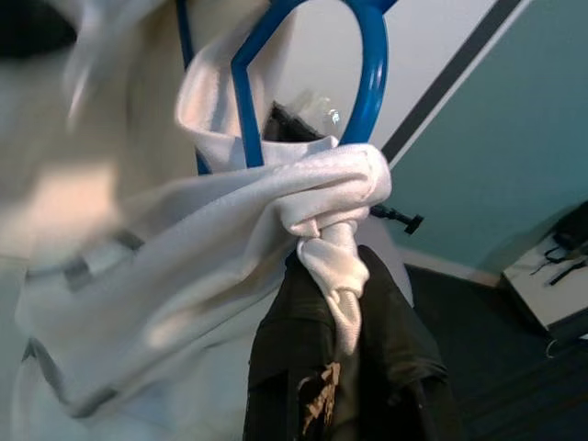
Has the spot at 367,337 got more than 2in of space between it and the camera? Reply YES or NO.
YES
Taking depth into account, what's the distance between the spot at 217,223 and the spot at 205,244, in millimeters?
9mm
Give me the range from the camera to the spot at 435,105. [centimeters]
112.7cm
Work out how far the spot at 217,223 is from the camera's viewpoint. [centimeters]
9.4cm
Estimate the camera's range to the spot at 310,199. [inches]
3.2in
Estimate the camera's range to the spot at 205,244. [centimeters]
9.9cm
